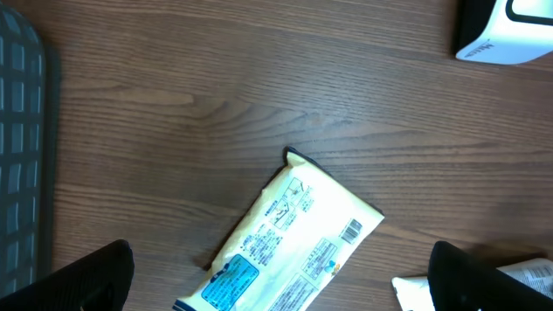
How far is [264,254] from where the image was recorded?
31.7 cm

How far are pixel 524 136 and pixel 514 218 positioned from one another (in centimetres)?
10.6

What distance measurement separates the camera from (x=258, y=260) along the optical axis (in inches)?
12.41

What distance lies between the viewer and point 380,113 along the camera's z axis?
1.126ft

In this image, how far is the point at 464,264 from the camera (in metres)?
0.077

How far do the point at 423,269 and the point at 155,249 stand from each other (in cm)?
33.5

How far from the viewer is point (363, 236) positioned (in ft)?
1.031

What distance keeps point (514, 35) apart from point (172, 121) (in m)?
0.373

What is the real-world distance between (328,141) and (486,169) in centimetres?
20.5

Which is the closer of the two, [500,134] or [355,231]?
[355,231]

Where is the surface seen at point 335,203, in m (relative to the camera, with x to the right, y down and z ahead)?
(0.066, 0.053, 0.314)

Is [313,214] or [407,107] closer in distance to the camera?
[313,214]

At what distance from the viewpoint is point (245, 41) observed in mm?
329

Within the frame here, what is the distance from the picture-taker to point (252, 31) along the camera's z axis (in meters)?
0.329

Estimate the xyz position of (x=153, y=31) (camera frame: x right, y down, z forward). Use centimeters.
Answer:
(-14.1, -14.2, 32.3)

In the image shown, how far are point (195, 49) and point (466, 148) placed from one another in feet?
1.149

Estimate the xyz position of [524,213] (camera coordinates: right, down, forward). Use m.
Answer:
(0.320, 0.075, 0.362)

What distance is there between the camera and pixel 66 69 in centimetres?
32.0

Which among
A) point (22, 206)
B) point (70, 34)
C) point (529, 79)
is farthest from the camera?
point (529, 79)

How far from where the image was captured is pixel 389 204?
35.2 cm

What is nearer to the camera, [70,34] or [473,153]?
[70,34]

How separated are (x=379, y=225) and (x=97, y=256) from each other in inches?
13.11

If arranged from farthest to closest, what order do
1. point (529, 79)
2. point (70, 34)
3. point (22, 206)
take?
1. point (529, 79)
2. point (70, 34)
3. point (22, 206)
